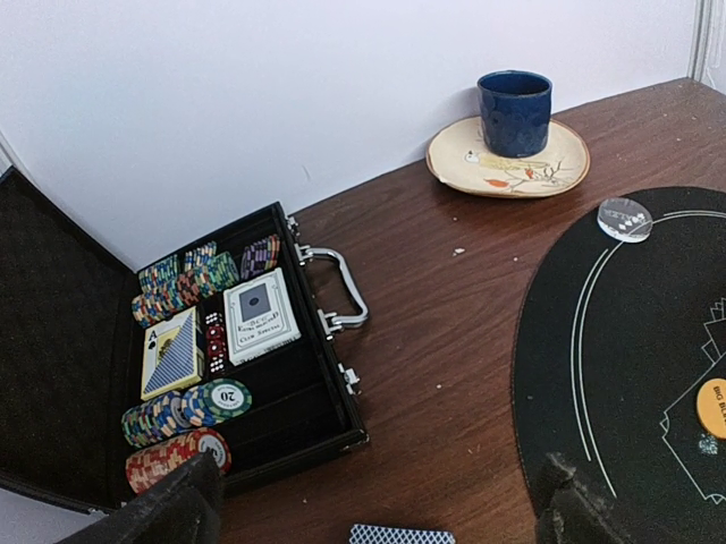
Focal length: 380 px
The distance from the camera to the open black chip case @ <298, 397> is 28.3 cm.
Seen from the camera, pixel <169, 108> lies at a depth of 33.8 cm.
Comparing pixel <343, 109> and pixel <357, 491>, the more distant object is pixel <343, 109>.
